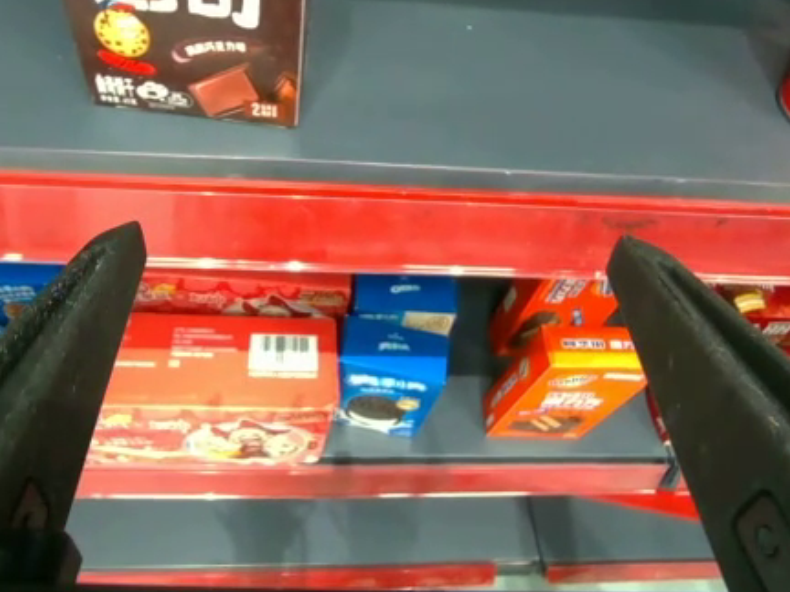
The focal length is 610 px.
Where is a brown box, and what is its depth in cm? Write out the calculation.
Location: (185, 11)
Endpoints: (74, 36), (304, 36)
Size in pixels = 304 - 74 = 230 px
True size ~ 8.8 cm
Depth = focal length * true size / size in pixels = 610 * 8.8 / 230 = 23.3 cm
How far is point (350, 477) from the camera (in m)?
0.622
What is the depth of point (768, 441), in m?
0.081
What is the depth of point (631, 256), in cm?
11.6
